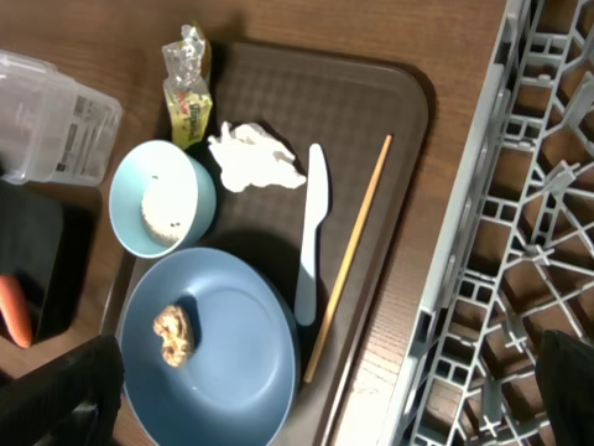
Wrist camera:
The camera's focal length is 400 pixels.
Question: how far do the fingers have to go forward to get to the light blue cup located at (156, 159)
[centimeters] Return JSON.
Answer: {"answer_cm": 34.4}

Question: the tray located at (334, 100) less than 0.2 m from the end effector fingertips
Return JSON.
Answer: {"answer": false}

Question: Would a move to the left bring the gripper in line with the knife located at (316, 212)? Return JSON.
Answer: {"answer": true}

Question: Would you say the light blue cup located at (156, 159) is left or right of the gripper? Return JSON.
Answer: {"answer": "left"}

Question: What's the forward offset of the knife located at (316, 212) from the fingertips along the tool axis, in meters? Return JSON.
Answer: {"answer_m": 0.277}

